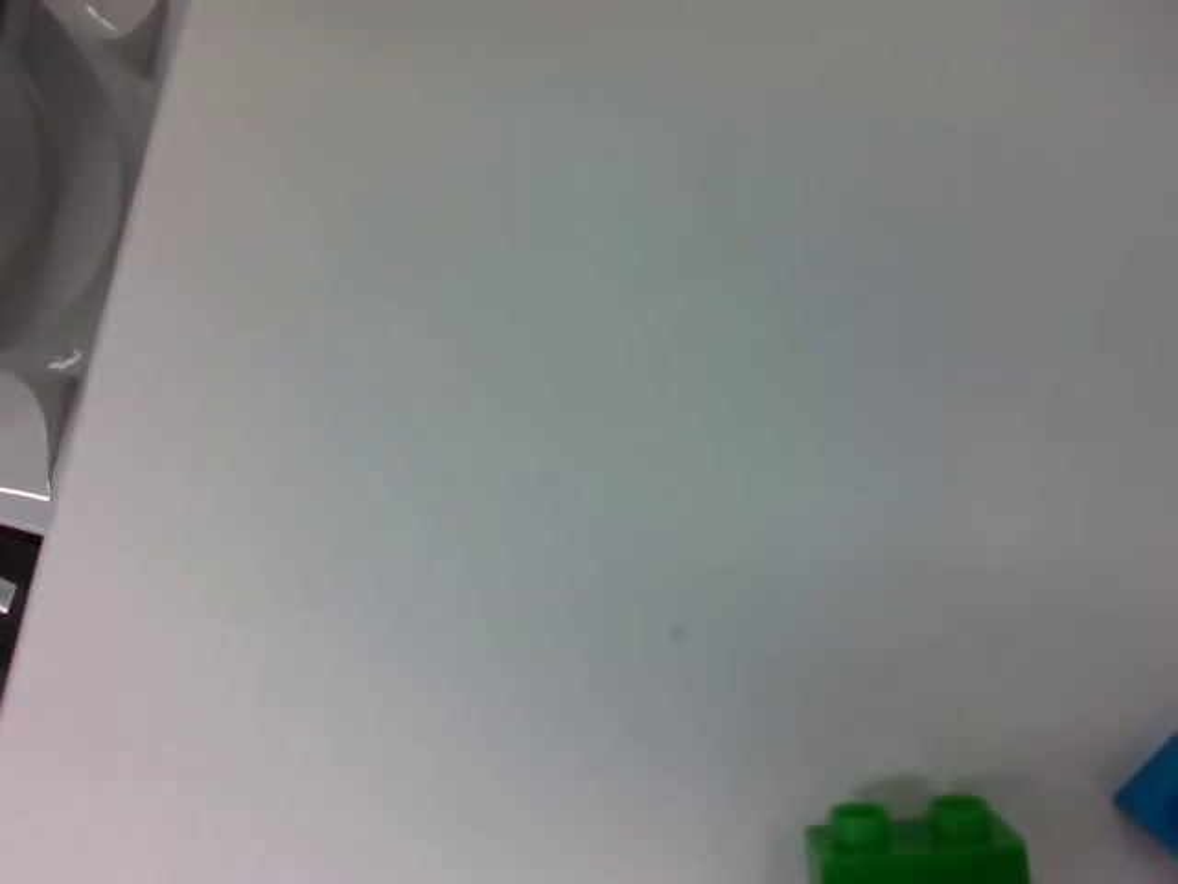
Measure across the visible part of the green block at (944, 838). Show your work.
True size ≈ 3.2 cm
Edges: (807, 838), (1022, 838)
Size in pixels = 1022 - 807 = 215 px
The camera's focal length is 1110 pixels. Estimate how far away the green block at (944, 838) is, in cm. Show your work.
Depth = focal length * true size / size in pixels = 1110 * 3.2 / 215 = 16.5 cm
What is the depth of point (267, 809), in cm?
18.3
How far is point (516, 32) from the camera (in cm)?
18.2
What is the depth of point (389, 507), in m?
0.183
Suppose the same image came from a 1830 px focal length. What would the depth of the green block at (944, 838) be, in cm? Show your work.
Depth = focal length * true size / size in pixels = 1830 * 3.2 / 215 = 27.2 cm
